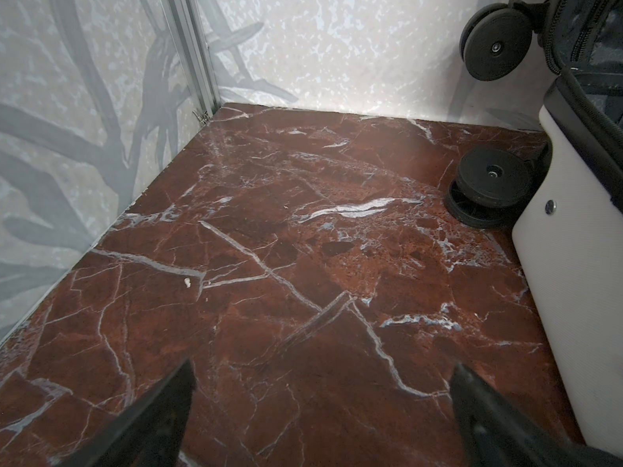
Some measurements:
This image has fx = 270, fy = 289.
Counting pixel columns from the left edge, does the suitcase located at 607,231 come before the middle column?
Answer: No.
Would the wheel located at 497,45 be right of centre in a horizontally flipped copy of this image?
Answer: No.
